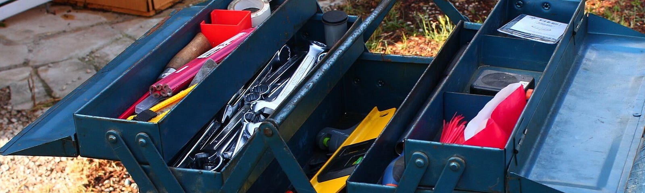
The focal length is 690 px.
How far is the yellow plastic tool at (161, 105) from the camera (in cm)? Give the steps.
Edge pixels: (125, 119), (197, 84)
Actual span across the line of sight ≈ 28.6 cm
Apparent span = √((197 − 125)² + (119 − 84)²) = 80 px
Depth = focal length × actual span / apparent span = 690 × 28.6 / 80 = 246.7 cm
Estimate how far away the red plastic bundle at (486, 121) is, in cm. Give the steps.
Edge pixels: (442, 143), (528, 96)
Actual span across the line of sight ≈ 30.4 cm
Apparent span = √((528 − 442)² + (143 − 96)²) = 98 px
Depth = focal length × actual span / apparent span = 690 × 30.4 / 98 = 214.0 cm
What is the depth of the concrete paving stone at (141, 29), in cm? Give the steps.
Edge pixels: (115, 29), (164, 17)
Actual span across the line of sight ≈ 38.3 cm
Apparent span = √((164 − 115)² + (29 − 17)²) = 50 px
Depth = focal length × actual span / apparent span = 690 × 38.3 / 50 = 528.5 cm
